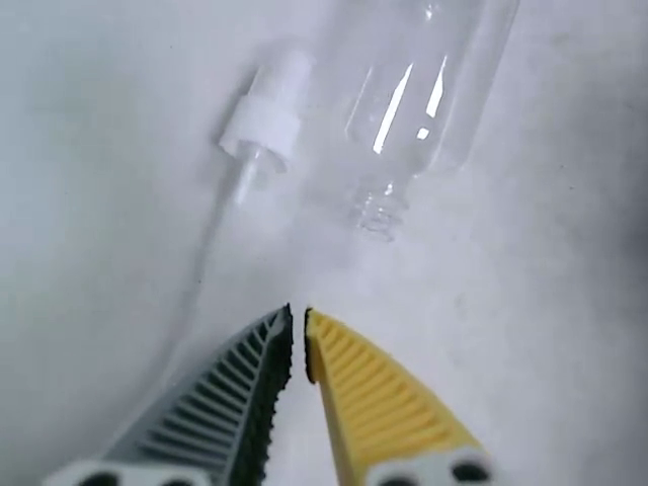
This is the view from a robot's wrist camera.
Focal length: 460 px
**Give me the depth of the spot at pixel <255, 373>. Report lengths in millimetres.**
100 millimetres

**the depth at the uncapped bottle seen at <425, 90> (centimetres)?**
17.1 centimetres

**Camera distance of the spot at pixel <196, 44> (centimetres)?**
17.9 centimetres

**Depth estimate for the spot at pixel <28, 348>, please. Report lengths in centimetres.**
15.6 centimetres

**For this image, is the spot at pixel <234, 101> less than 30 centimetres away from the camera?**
yes

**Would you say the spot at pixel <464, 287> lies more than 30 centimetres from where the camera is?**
no

